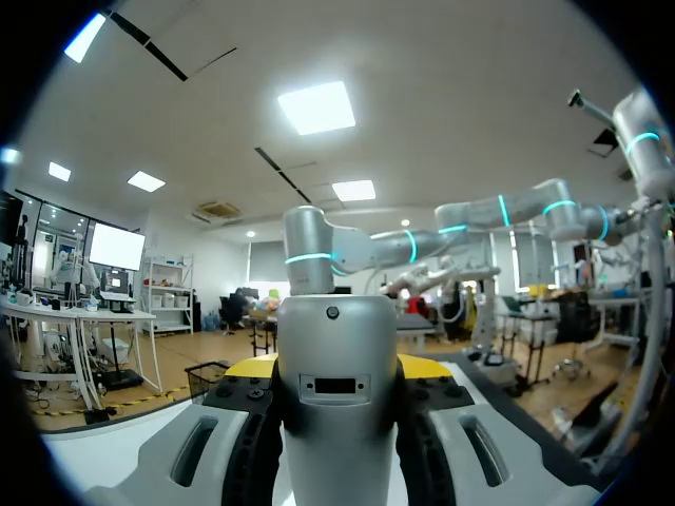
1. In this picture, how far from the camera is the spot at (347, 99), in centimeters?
156.4
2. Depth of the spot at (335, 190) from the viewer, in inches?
135.2
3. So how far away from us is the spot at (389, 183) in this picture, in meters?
3.247
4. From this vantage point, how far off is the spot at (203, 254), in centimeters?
479.3
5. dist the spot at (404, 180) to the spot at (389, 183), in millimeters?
241
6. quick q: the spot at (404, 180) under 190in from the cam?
Yes
